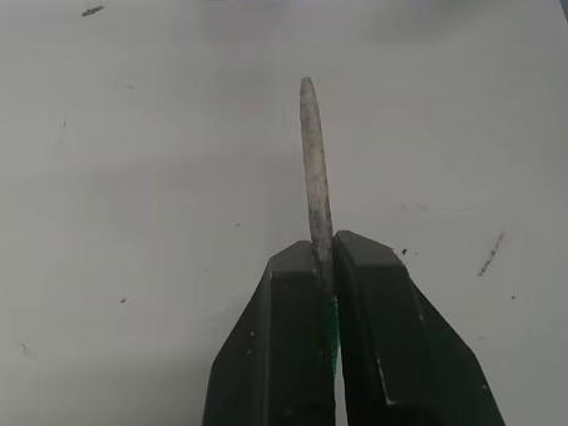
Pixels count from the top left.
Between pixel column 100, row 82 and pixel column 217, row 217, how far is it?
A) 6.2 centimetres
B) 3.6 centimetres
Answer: A
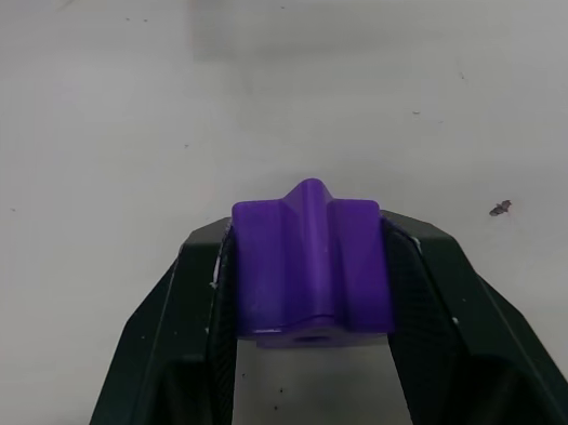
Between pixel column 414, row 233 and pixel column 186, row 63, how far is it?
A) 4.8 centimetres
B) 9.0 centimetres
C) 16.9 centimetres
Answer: B
